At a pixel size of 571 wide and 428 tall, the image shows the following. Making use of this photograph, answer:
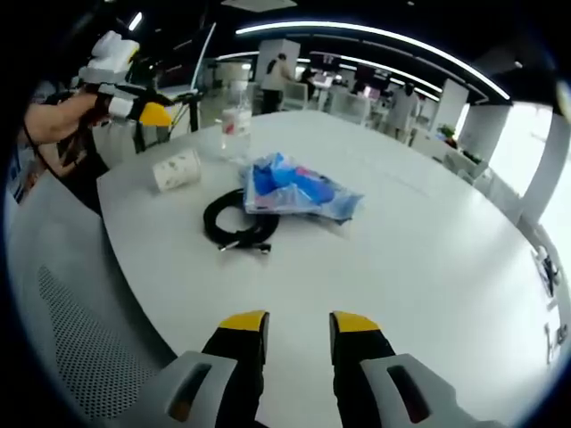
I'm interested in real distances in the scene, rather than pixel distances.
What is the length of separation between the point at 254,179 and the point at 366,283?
0.226 metres

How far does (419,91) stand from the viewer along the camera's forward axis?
350.1 centimetres

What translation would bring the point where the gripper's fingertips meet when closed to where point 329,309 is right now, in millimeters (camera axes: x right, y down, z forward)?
(26, 38, 56)

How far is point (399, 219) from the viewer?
1.056ft

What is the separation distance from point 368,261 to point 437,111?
603.7cm

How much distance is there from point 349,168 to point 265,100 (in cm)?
315.5

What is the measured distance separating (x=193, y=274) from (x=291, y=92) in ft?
10.088

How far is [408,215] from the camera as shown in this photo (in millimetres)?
339

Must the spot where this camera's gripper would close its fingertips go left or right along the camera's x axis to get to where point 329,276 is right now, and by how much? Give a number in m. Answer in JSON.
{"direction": "right", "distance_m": 0.030}

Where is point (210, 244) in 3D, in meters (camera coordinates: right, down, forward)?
(-0.107, 0.028, 0.221)

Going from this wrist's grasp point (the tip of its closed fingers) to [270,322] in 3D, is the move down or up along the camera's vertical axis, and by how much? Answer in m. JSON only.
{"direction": "down", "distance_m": 0.042}

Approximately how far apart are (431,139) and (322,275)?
3282 mm

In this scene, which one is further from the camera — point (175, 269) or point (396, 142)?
point (396, 142)

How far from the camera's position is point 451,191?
523 mm

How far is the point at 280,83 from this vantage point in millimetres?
2485

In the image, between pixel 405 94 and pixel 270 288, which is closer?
pixel 270 288

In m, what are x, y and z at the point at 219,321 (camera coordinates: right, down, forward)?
(-0.073, 0.097, 0.156)

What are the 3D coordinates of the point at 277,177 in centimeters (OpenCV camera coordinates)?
(-2.7, -6.8, 28.0)

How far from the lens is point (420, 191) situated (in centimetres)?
44.1

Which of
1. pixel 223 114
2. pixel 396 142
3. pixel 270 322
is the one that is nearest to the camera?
pixel 270 322

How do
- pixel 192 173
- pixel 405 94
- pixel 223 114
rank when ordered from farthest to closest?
1. pixel 405 94
2. pixel 223 114
3. pixel 192 173

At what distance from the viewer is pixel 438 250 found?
0.277m

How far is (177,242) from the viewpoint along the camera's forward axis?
21.2 cm

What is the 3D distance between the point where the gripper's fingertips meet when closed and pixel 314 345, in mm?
68

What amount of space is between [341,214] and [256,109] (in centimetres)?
393.6

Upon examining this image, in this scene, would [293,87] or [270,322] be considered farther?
[293,87]

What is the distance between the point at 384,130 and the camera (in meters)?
2.434
